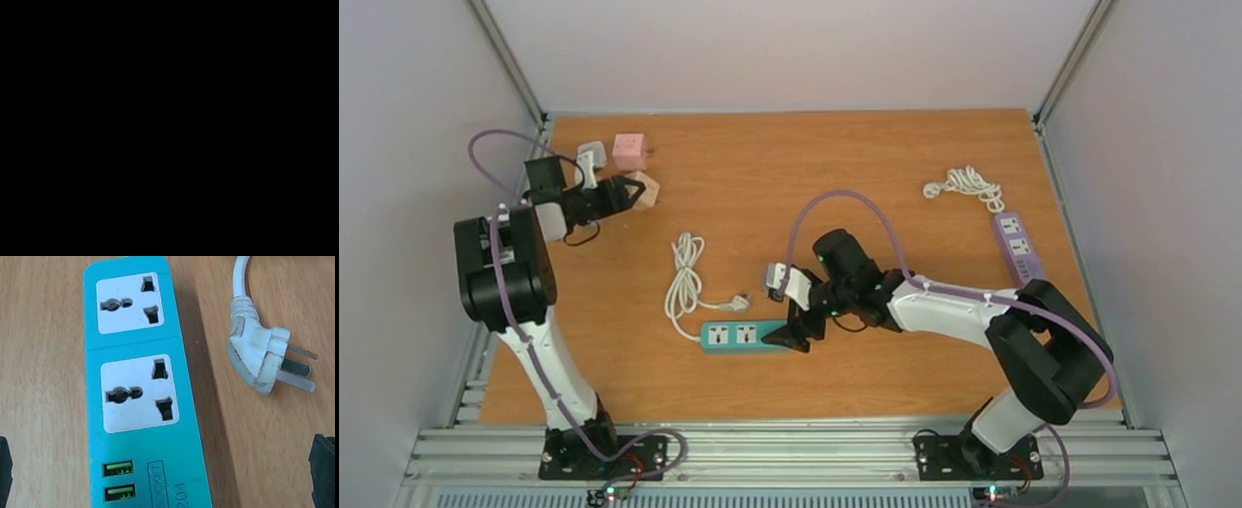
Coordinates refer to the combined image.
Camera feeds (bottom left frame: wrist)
Relative to the camera, the strip @ (143, 417) sits at a depth of 153 mm.
I need to move sideways to line up with the strip @ (143, 417), and the move is 7 mm left.
